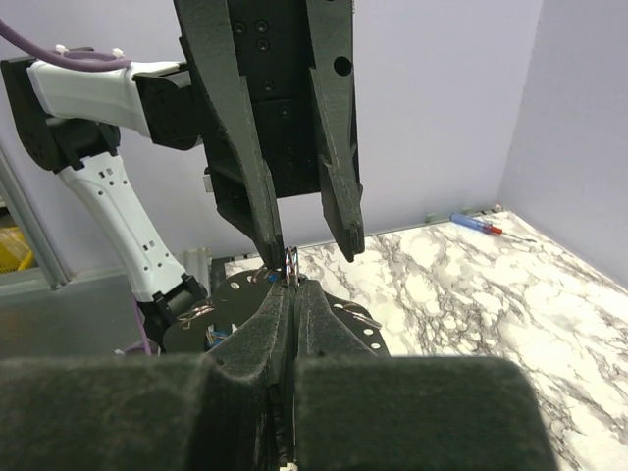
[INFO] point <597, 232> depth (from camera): 74.8 cm
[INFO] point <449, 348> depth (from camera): 60.8 cm
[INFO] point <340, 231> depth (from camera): 14.1 cm
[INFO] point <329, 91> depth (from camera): 15.5 cm
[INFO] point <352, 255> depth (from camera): 13.9 cm
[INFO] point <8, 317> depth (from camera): 70.4 cm
